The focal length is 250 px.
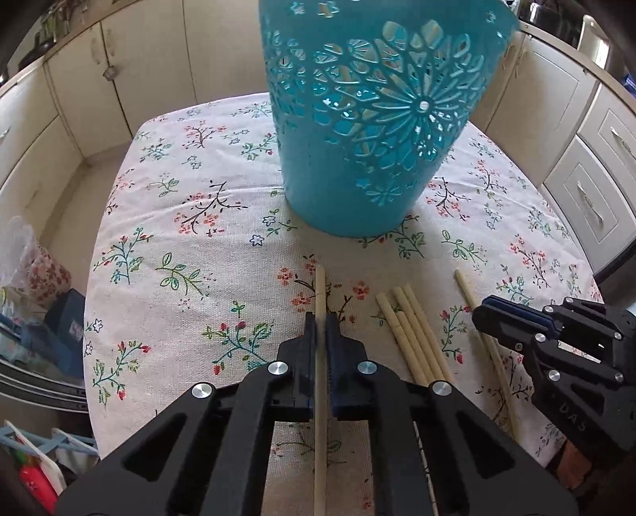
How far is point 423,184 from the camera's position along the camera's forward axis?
13.1 centimetres

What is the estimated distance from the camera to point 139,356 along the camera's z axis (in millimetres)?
106

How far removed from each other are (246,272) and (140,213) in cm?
11.0

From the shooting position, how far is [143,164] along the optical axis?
18.9 centimetres

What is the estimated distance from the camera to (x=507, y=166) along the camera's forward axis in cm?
24.2

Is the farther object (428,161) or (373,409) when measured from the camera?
(428,161)

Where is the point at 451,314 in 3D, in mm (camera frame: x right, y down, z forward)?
(87, 37, 137)

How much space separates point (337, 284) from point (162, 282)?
0.110 m

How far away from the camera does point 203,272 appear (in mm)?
140

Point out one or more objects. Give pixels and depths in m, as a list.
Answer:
- blue basket (357,158): 0.105 m
- table (166,222): 0.156 m

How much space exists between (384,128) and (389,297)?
3.76 inches

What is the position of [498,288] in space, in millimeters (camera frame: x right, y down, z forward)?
(139, 24, 148)

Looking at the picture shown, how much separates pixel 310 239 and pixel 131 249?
13.2 centimetres

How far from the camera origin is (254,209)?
0.169m

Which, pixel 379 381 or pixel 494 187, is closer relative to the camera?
pixel 379 381

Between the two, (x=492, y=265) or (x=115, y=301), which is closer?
(x=115, y=301)

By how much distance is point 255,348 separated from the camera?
120 mm

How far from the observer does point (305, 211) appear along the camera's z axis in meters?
0.157
